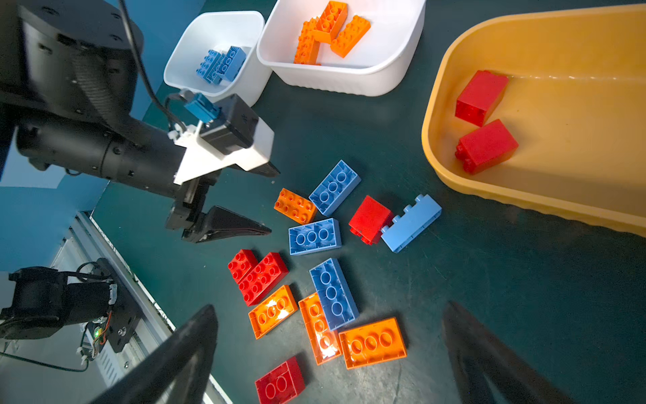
| spatial distance the spot at (383,37) to the spot at (364,320) (cm) | 37.5 |
| farther target (the spot at (383,37), the spot at (489,41)) | spot at (383,37) |
| farther item, the spot at (192,297) vs the spot at (462,143) | spot at (192,297) |
| range to the spot at (203,362) (cm) | 8.2 |
| the spot at (462,143)–the spot at (489,41) distance (cm) | 10.4 |
| straight-line distance the spot at (203,362) to the spot at (192,297) (cm) | 34.0 |
| range to the spot at (444,89) (cm) | 24.6 |
